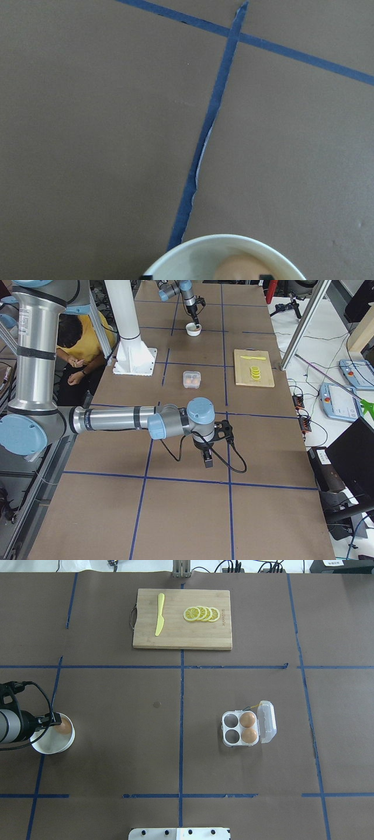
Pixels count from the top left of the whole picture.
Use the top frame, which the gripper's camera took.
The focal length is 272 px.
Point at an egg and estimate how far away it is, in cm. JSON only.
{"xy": [240, 269], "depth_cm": 19.7}
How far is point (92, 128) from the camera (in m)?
0.22
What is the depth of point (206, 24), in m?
0.25
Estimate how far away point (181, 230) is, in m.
0.21
